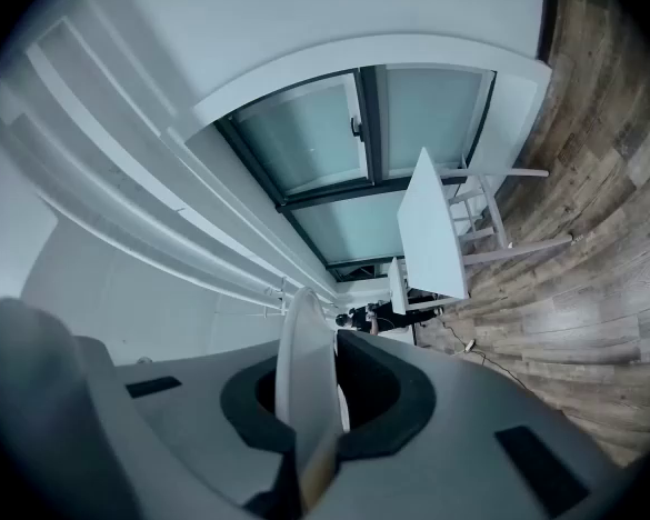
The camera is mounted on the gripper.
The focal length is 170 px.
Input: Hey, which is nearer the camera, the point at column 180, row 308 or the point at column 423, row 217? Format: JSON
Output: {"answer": "point at column 423, row 217"}
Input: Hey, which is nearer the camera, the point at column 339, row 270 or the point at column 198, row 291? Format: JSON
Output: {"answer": "point at column 198, row 291"}
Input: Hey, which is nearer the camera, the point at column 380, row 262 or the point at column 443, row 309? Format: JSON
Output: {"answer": "point at column 443, row 309"}
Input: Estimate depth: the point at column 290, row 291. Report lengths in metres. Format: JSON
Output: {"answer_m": 1.99}
